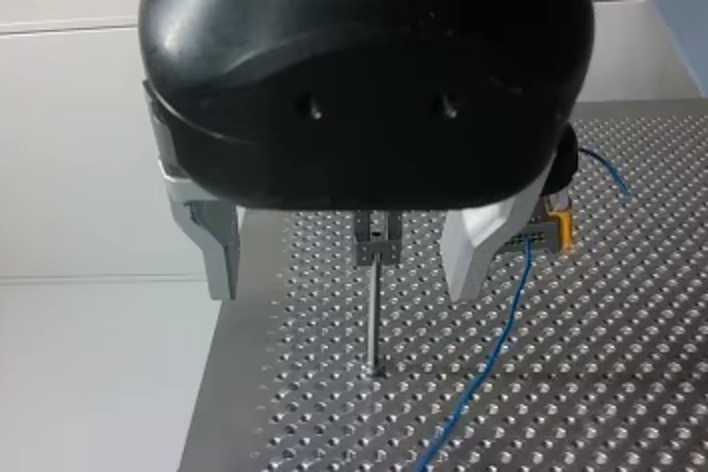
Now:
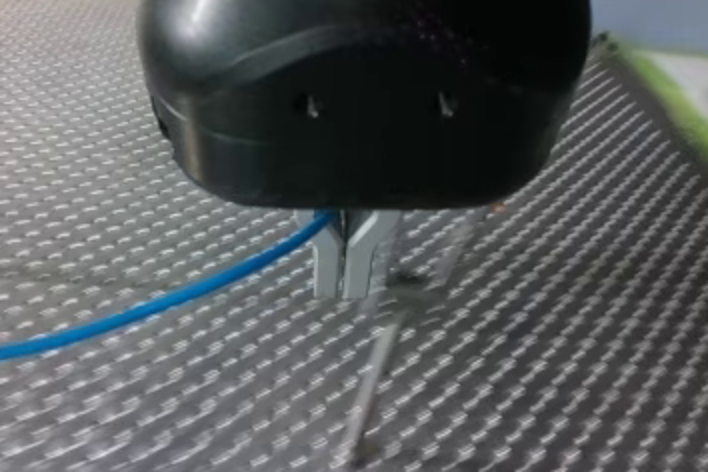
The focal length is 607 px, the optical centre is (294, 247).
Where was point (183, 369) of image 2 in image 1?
[667, 453]
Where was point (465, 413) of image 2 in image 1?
out of view
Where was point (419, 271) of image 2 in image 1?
out of view
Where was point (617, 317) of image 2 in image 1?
out of view
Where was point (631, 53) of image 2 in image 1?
out of view
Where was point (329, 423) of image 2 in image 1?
out of view
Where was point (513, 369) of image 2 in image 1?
out of view
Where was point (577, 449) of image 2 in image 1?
out of view
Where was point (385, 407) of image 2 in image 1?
out of view
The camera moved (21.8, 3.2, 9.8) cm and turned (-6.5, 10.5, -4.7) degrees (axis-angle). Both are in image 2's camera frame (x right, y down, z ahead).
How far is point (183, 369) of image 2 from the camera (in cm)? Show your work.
Match in image 1: (667, 453)
Lens distortion: small
Corrected for the turn = (667, 453) rotated by (6.5, -10.5, 4.7) degrees = (506, 387)
Disparity in x = 506 - 183 = 323 px
Pixels from centre = 506 - 294 = 212 px
Depth = (focal length * move right - pixels from centre * move ahead) / disparity = (607 * 21.8 - 212 * 9.8) / 323 = (13232.6 - 2077.6) / 323 = 11155 / 323 = 34.5 cm
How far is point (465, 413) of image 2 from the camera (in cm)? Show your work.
Match in image 1: out of view, so can't triangulate
Depth by eye: about 34.6 cm
